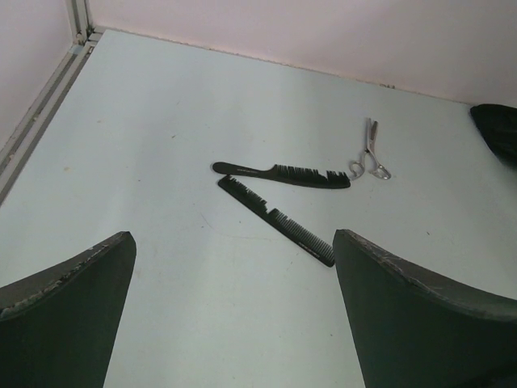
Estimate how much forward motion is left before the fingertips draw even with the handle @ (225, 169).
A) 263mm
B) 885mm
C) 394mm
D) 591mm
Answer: A)
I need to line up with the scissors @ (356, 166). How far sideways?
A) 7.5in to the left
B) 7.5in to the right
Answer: B)
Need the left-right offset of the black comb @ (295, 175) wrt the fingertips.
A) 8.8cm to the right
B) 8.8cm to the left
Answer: A)
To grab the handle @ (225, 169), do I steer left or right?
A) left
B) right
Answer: A)
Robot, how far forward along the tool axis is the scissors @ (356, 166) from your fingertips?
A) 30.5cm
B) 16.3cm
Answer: A)
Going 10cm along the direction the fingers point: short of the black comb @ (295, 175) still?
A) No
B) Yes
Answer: B)
